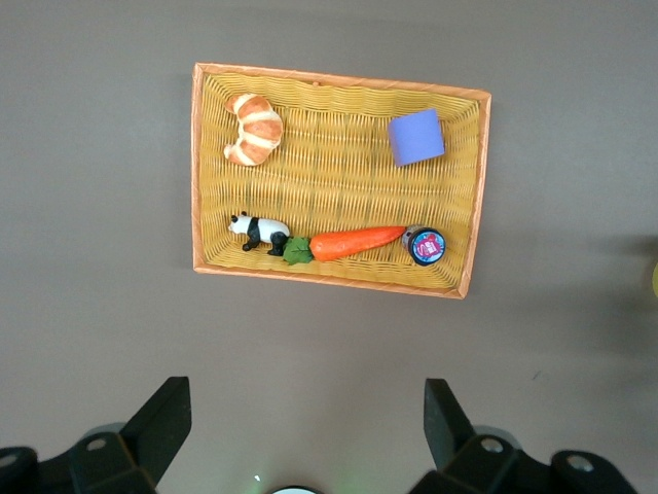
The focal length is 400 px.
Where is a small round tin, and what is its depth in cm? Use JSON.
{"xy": [424, 242], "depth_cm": 52.8}
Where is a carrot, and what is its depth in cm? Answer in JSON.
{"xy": [339, 244], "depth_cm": 59.1}
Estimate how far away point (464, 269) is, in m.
0.562
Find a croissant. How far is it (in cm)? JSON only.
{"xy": [261, 126], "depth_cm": 54.5}
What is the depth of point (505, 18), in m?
0.560
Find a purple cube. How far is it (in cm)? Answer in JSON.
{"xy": [414, 134], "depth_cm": 52.3}
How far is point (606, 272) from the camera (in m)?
0.623
